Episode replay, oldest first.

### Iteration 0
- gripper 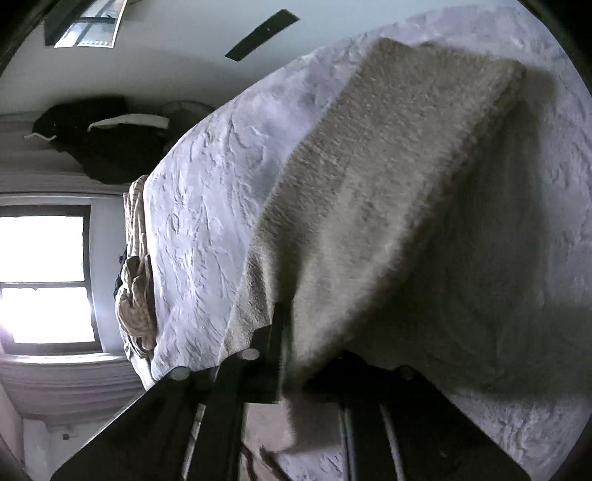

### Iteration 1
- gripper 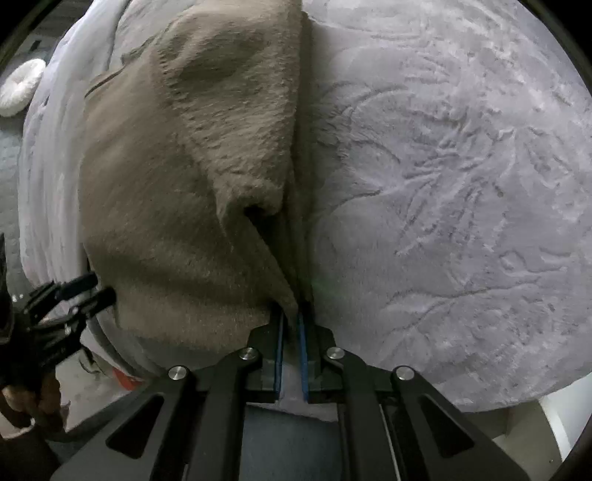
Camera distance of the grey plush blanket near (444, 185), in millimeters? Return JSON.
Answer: {"estimate_mm": 86}
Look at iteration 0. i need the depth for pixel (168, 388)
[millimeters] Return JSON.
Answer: {"estimate_mm": 59}
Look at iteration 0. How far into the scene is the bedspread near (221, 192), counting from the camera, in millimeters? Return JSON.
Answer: {"estimate_mm": 216}
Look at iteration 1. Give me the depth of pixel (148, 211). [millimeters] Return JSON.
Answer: {"estimate_mm": 120}
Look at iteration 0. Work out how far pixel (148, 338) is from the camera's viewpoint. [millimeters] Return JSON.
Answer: {"estimate_mm": 560}
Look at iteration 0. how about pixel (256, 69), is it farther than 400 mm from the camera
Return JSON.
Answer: {"estimate": true}
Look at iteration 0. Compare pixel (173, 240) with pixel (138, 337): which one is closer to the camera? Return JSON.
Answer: {"estimate": "pixel (173, 240)"}
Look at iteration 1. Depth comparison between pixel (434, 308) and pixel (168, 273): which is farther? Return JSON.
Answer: {"estimate": "pixel (168, 273)"}
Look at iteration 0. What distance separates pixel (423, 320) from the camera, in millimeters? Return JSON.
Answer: {"estimate_mm": 98}
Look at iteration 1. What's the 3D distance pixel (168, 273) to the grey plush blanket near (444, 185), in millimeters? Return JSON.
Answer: {"estimate_mm": 161}
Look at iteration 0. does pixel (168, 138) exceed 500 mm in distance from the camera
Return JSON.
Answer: {"estimate": true}
